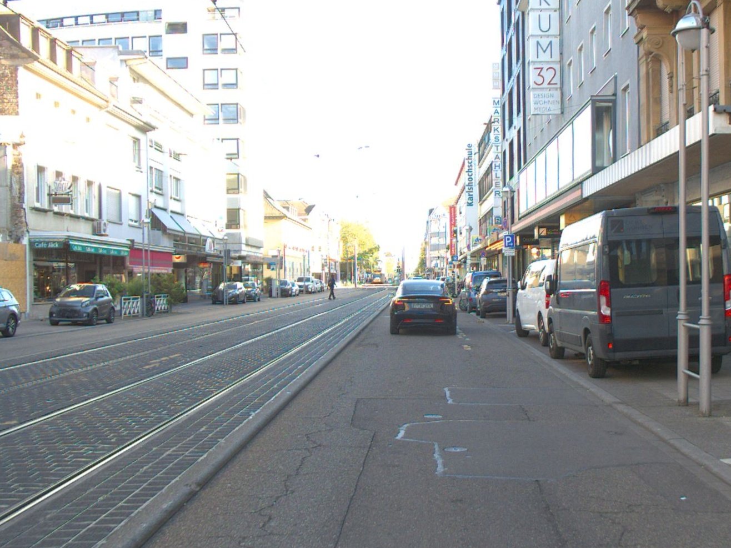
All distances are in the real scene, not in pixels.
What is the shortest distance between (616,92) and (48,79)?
26.0m

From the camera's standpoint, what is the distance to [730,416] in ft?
30.9

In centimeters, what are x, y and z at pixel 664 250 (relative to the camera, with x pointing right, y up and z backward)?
(435, 33, -1279)

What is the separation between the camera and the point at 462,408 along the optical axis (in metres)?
10.6

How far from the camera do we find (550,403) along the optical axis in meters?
11.1

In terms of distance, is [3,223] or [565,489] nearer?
[565,489]

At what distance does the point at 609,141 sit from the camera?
3019 centimetres

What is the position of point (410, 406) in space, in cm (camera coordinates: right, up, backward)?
(54, -151, -1073)

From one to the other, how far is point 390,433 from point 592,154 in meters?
21.5

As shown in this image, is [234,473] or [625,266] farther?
[625,266]

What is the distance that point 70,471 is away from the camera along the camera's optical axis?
7001 millimetres

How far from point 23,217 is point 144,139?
17828mm

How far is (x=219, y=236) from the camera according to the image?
7246cm

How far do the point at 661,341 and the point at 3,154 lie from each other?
32955mm

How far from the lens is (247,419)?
30.1ft

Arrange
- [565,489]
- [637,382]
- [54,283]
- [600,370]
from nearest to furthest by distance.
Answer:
[565,489] < [637,382] < [600,370] < [54,283]

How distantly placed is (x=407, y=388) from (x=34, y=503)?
22.9 feet

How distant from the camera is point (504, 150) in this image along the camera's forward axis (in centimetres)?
6345

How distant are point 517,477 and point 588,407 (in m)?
3.97

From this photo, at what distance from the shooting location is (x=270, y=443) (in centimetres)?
833

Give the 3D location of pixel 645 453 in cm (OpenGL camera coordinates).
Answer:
(249, -153, -783)

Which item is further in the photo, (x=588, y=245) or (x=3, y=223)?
(x=3, y=223)

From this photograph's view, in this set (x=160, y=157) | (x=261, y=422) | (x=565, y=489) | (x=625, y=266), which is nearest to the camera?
(x=565, y=489)
